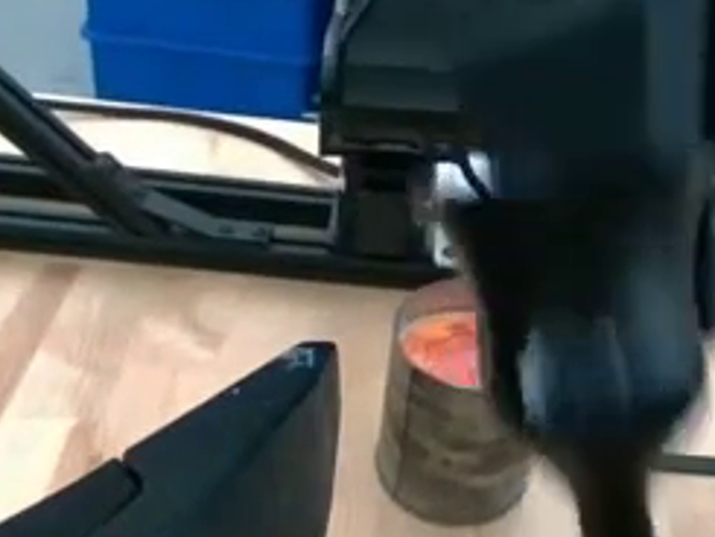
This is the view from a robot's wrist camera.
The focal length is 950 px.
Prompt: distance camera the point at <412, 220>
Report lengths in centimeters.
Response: approximately 55.9 cm

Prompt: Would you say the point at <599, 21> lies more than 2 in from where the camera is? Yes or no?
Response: yes

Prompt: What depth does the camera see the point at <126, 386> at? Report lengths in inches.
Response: approximately 20.0 in

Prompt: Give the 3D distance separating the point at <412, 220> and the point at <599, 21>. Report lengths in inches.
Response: approximately 18.3 in

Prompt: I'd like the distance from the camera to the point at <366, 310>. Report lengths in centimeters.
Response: approximately 56.5 cm

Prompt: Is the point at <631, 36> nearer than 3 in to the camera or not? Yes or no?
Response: no

